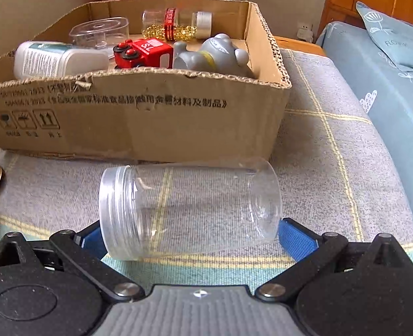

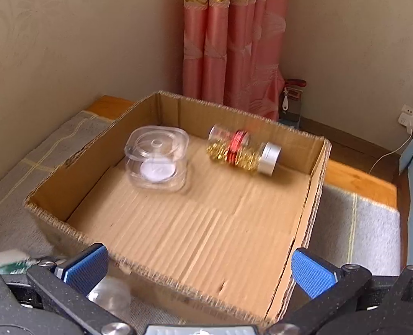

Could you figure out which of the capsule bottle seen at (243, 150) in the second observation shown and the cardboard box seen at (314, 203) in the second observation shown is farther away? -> the capsule bottle
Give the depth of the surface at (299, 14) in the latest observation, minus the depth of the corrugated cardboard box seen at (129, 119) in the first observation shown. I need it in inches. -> 37.0 in
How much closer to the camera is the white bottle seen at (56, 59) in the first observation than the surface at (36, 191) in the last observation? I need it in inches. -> 3.4 in
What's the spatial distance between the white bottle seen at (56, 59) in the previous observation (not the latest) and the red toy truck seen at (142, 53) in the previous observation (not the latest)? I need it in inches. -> about 3.3 in
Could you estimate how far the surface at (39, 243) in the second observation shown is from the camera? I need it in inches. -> about 11.3 in
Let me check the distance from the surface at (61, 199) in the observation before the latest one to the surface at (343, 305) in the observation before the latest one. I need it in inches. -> about 7.3 in
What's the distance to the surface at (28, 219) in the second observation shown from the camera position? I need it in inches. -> about 12.2 in
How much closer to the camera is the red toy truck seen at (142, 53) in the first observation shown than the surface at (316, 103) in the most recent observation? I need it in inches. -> 43.7 in
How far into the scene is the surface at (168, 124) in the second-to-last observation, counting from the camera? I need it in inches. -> about 6.0 in
